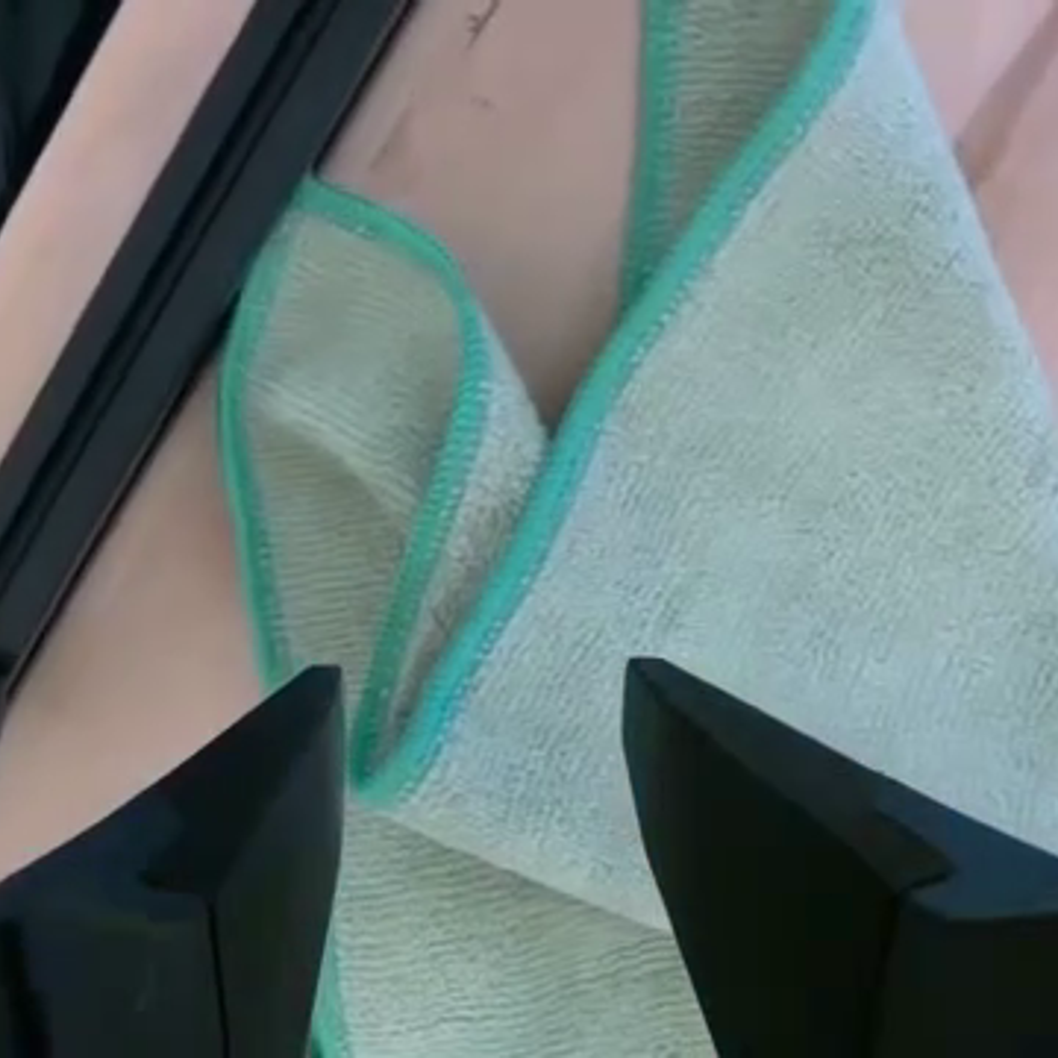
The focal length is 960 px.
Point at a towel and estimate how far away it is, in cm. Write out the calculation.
Location: (797, 518)
Opposite edges: (259, 652), (1053, 412)
Apparent size = √((1053 - 259)² + (652 - 412)²) = 829 px
Real size ≈ 15.0 cm
Depth = focal length · real size / apparent size = 960 · 15.0 / 829 = 17.4 cm
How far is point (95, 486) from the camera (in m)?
0.17
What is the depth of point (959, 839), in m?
0.06
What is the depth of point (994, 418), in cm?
16.4
